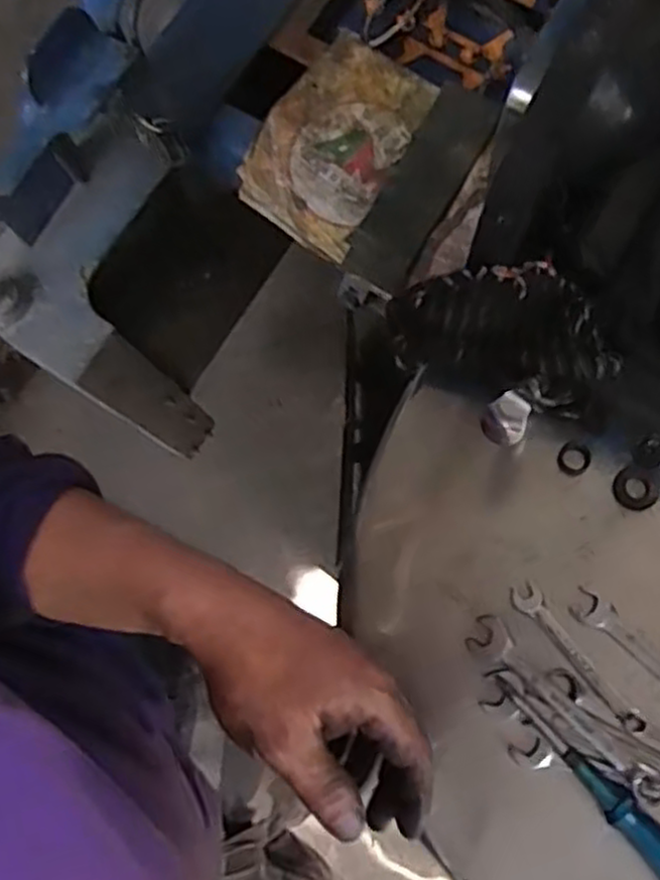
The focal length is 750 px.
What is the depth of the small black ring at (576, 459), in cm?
49.3
